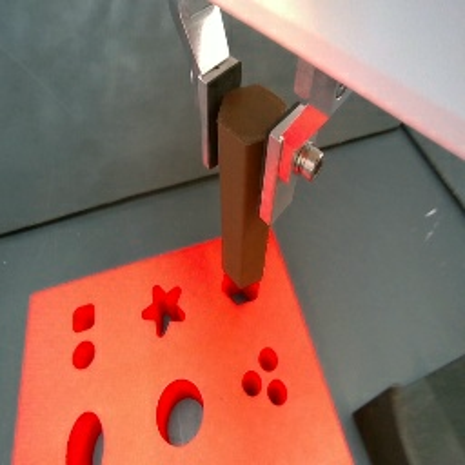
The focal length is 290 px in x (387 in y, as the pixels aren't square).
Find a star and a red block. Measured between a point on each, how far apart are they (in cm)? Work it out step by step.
Star: at (164, 306), depth ≈ 26.8 cm
Red block: at (98, 356), depth ≈ 22.8 cm
Difference across the image ≈ 5.0 cm
Depth difference = 26.8 − 22.8 = 4.0 cm
Total distance = √(difference across the image² + depth difference²) = √(5.0² + 4.0²) = 6.4 cm
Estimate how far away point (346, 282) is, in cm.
31.4
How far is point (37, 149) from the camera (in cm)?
32.7
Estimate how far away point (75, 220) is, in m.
0.351
